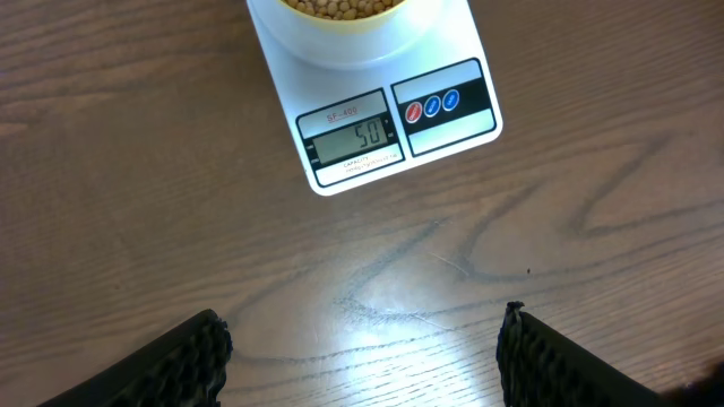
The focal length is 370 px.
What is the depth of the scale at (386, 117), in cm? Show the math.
Real span ≈ 15.0 cm
Opposite edges: (281, 101), (477, 35)
Span in the image = √((477 − 281)² + (101 − 35)²) = 207 px
Distance = focal length × real span / span in the image = 370 × 15.0 / 207 = 26.8 cm
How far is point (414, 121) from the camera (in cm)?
27.0
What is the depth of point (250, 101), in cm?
28.7
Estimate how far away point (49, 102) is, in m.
0.285
